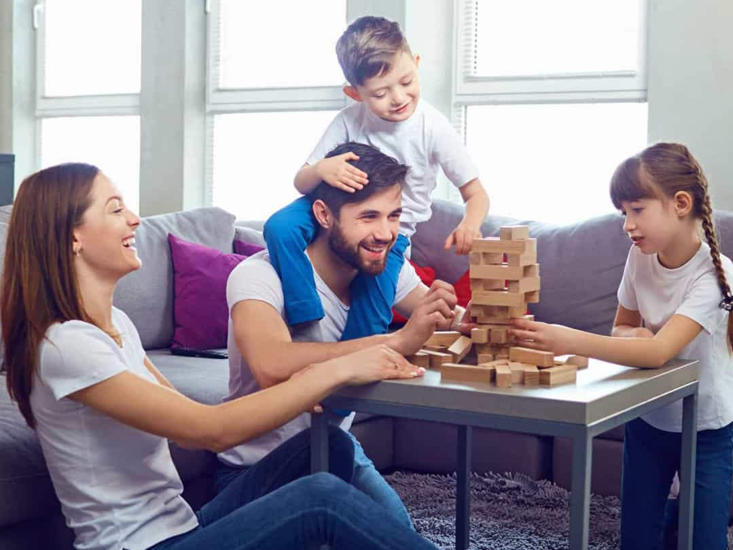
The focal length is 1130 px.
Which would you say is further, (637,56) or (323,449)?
(637,56)

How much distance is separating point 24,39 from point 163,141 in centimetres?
150

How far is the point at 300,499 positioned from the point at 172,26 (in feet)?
15.1

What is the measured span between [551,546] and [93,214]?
147cm

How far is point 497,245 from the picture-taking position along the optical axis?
6.81ft

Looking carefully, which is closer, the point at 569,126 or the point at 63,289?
the point at 63,289

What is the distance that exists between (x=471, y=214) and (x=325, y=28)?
10.8 ft

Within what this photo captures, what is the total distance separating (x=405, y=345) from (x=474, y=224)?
1.68 ft

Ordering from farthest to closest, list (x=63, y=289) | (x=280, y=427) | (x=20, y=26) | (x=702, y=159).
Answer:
1. (x=20, y=26)
2. (x=702, y=159)
3. (x=280, y=427)
4. (x=63, y=289)

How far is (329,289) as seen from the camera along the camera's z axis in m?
2.34

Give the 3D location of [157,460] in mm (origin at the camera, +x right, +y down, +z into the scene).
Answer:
(-388, 345, 2106)

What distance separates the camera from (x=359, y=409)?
2112mm

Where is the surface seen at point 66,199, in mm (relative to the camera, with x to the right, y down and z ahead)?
(-532, -133, 2015)

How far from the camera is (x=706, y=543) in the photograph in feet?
8.62

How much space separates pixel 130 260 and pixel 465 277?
1948 millimetres

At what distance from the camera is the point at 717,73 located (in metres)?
4.43

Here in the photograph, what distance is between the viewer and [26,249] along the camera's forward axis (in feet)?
6.60

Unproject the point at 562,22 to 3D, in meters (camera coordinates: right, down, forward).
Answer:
(0.86, -1.11, 5.00)

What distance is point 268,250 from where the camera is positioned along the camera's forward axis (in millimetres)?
2291

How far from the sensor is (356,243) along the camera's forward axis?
2242 millimetres

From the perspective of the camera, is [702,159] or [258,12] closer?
[702,159]

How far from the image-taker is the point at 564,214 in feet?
16.7

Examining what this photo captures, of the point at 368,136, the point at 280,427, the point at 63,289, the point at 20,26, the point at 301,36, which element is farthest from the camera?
the point at 20,26
